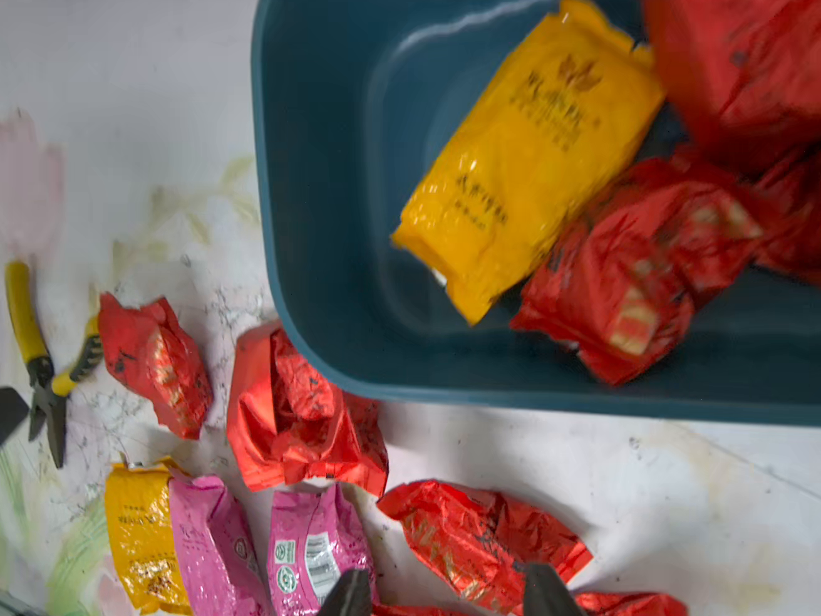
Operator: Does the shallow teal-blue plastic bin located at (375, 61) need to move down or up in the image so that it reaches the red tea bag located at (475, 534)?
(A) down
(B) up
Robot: A
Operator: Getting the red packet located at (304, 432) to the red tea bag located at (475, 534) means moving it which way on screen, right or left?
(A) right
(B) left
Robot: A
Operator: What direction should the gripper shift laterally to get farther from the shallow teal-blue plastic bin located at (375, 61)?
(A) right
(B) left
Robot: A
